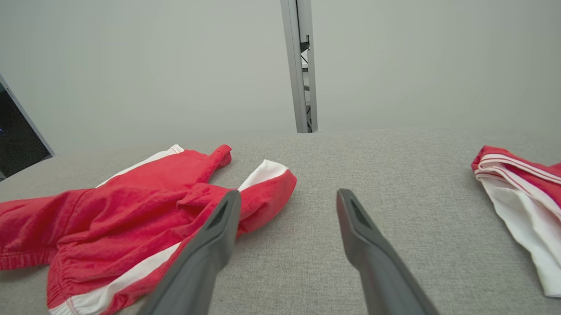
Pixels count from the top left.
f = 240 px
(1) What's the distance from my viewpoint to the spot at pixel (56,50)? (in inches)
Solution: 28.2 in
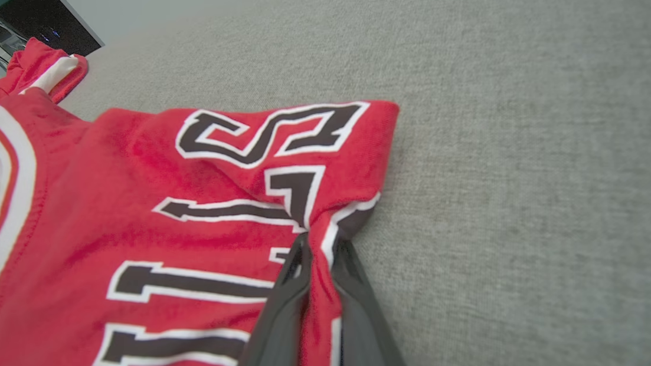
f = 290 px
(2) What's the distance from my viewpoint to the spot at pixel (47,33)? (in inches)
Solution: 49.3 in
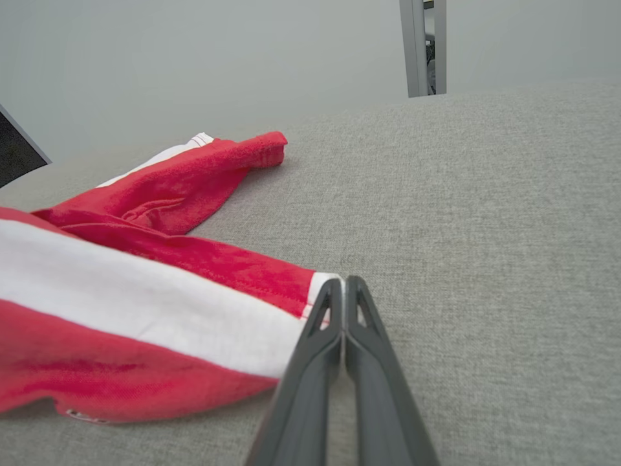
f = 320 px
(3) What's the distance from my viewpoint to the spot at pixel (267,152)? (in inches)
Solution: 8.8 in
